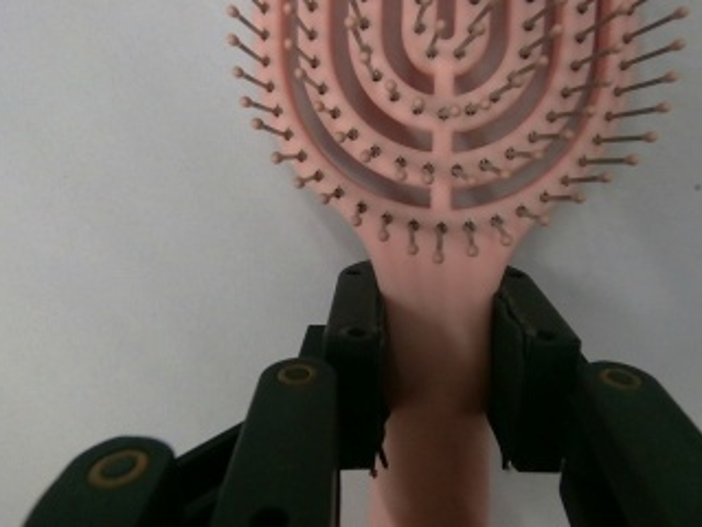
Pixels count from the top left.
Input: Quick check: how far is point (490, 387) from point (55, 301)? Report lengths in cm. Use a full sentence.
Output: The direct distance between point (490, 387) and point (55, 301) works out to 10.1 cm.
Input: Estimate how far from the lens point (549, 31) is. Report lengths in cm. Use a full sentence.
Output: In this image, the depth of point (549, 31) is roughly 6.6 cm.
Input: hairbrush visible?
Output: yes
